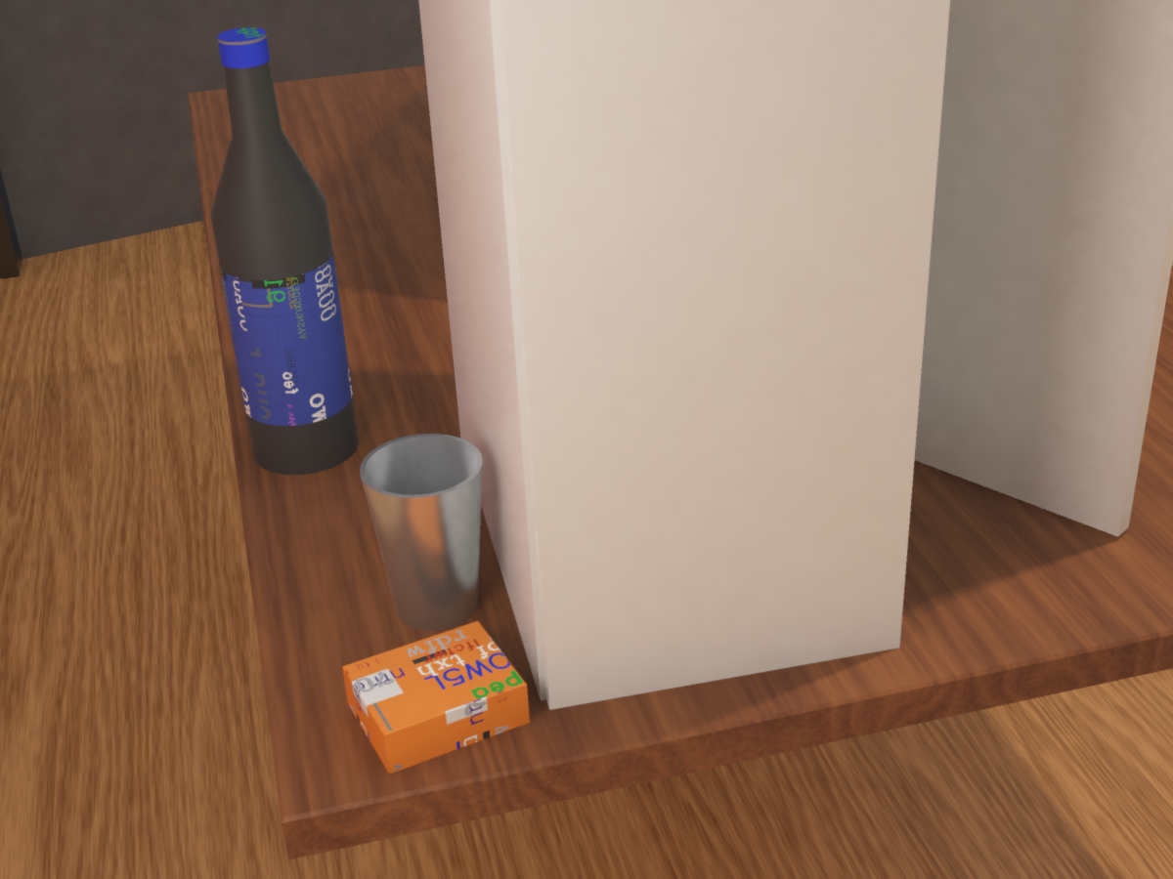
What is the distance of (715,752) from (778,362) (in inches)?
8.79

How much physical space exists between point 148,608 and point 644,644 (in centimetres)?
136.0

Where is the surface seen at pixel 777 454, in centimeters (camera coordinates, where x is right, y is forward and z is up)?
(10.0, 80.8, -0.8)

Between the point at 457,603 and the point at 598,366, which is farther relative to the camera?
the point at 457,603

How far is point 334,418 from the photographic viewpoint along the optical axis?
107.8 centimetres

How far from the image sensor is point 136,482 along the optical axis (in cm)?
233.7

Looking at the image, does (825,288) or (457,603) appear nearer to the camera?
(825,288)

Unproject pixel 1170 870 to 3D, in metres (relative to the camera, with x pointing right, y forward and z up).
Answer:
(0.602, 1.593, -0.445)

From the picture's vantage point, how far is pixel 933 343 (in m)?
1.013

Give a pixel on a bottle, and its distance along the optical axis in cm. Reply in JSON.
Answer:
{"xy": [279, 279], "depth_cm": 101.1}

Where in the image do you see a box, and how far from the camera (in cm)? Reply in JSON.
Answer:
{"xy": [435, 695], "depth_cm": 83.0}

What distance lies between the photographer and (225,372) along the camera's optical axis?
4.022ft

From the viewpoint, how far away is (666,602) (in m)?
0.840

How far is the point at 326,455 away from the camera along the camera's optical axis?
42.74 inches

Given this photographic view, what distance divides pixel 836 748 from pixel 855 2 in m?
1.220

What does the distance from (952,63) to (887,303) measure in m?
0.221

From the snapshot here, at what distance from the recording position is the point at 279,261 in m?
1.004

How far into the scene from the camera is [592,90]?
0.688m

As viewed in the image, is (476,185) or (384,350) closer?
(476,185)
